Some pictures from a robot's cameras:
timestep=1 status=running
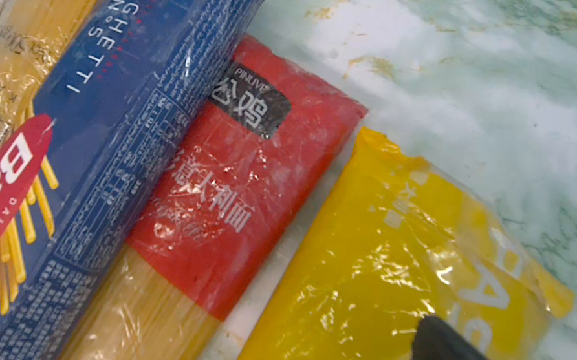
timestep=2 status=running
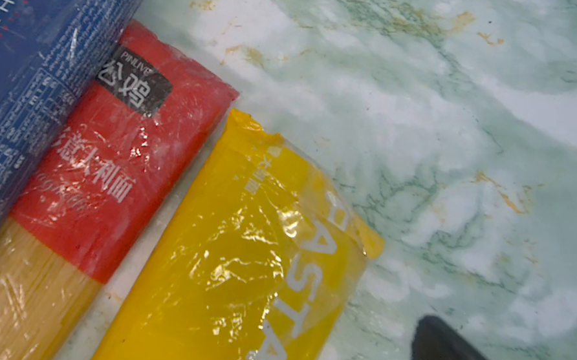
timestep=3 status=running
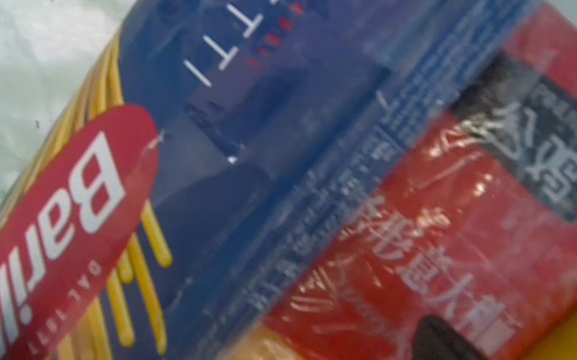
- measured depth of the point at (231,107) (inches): 3
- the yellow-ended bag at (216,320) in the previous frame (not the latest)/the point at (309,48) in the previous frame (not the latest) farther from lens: point at (309,48) in the previous frame (not the latest)
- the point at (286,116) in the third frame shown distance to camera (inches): 3
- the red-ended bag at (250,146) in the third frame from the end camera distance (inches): 7
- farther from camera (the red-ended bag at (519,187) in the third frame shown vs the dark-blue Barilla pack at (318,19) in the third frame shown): red-ended bag
